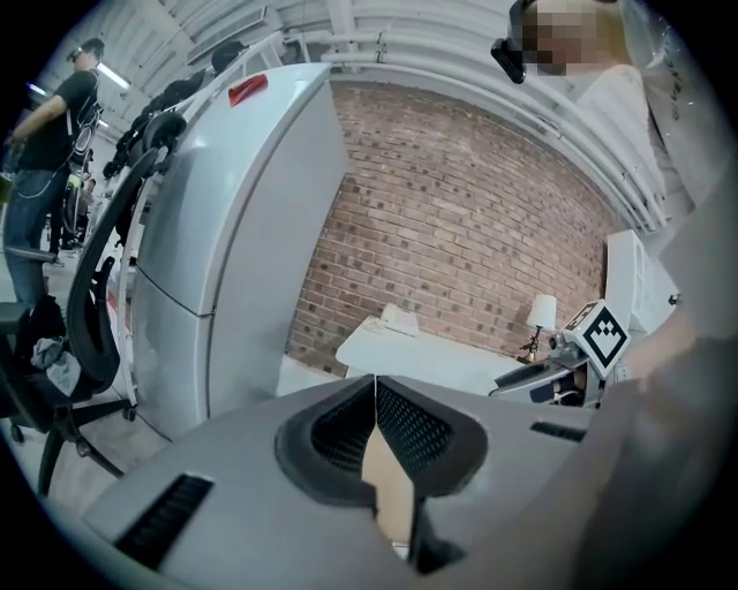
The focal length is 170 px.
The depth of the surface at column 373, row 310 is 0.884 metres.
The surface at column 451, row 149 sits 0.854 metres from the camera.
Relative to the camera, the surface at column 454, row 150 sits at a depth of 0.853 metres.
From the look of it, the surface at column 471, row 206 is 0.851 metres from the camera.
The surface at column 420, row 219 appears at a camera distance of 0.869 metres.
The z-distance from the camera to the surface at column 483, row 176 is 0.844 metres.
The straight-line distance between the surface at column 451, row 149 and the surface at column 471, row 206 is 0.423 metres.
The depth of the surface at column 333, row 195 is 0.810 metres.
